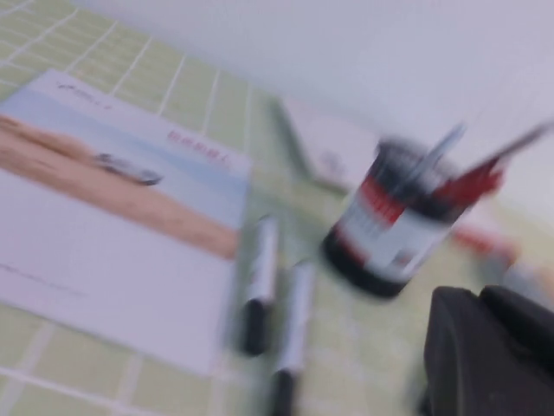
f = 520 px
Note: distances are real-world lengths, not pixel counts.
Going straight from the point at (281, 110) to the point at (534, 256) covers 386 millimeters.
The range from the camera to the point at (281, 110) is 714 millimeters.
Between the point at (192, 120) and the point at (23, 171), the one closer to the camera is the point at (23, 171).
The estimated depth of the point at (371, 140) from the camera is 723 millimeters.
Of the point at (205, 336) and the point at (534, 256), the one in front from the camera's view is the point at (205, 336).
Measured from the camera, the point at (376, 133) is 775 millimeters away.
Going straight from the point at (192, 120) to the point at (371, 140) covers 277 millimeters.
